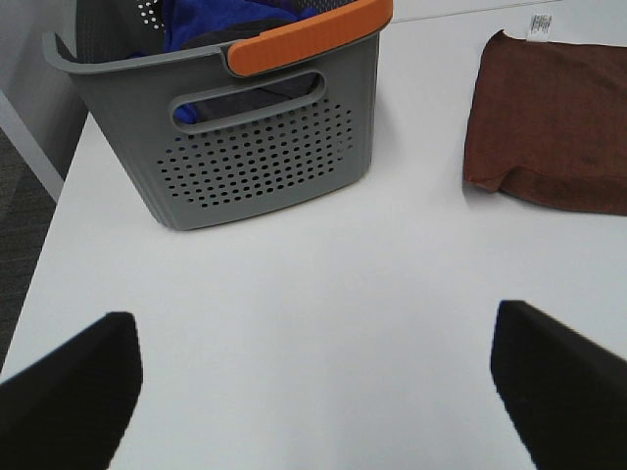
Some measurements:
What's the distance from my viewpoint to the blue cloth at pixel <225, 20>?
59.3cm
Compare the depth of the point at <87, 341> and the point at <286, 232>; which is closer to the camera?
the point at <87, 341>
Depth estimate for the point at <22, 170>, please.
166.2cm
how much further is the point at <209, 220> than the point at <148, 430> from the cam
10.9cm
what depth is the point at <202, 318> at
41.2cm
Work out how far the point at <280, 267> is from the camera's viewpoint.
44.0cm
